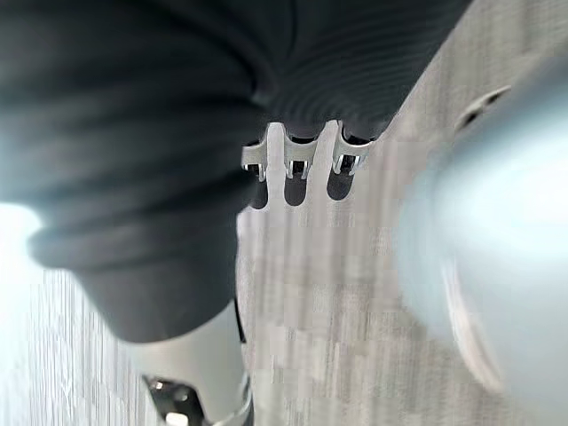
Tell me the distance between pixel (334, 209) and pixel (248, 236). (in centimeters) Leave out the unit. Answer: 27.4
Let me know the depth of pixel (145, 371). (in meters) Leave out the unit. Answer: 0.067
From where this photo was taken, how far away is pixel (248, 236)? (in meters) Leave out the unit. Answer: 0.789
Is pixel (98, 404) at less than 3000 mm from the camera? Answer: Yes
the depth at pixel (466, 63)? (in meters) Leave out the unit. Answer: 0.477
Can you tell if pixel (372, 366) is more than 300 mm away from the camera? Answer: Yes
